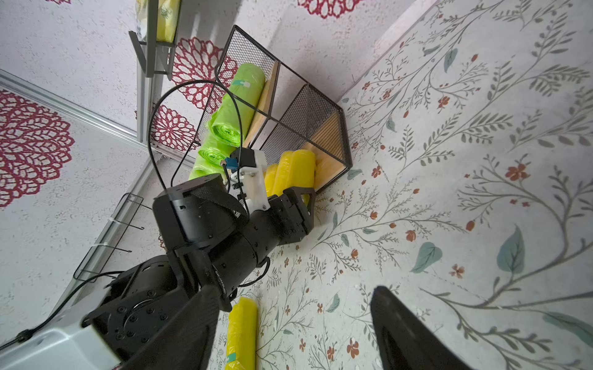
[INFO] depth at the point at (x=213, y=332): 4 inches
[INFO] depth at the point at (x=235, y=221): 9 inches
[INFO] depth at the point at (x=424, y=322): 7 inches
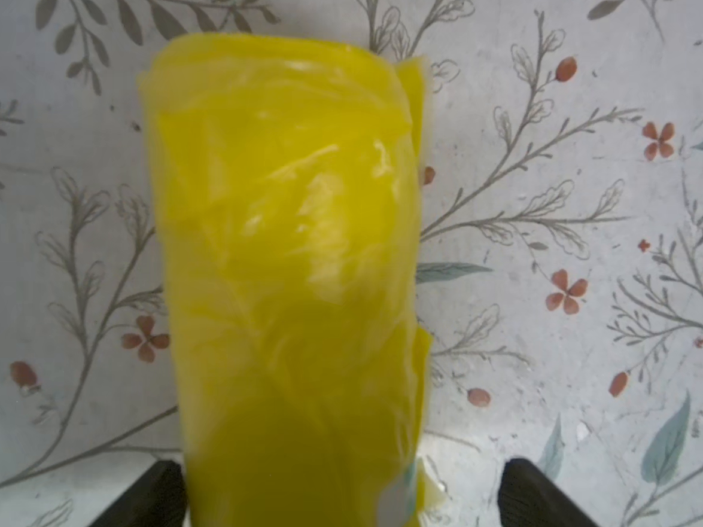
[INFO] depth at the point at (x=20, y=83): 4 inches
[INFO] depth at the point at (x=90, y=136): 4 inches
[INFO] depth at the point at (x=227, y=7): 4 inches
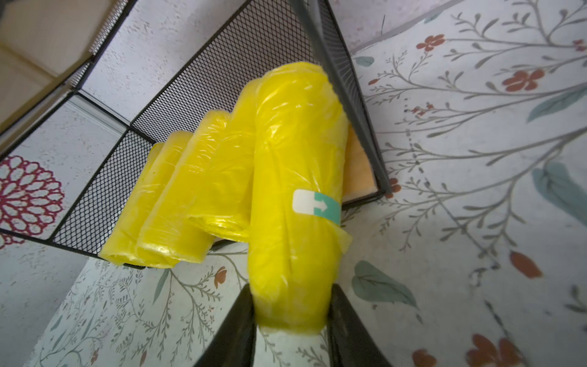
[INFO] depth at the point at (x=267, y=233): 4 inches
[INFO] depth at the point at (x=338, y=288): 3 inches
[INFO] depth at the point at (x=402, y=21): 9 inches
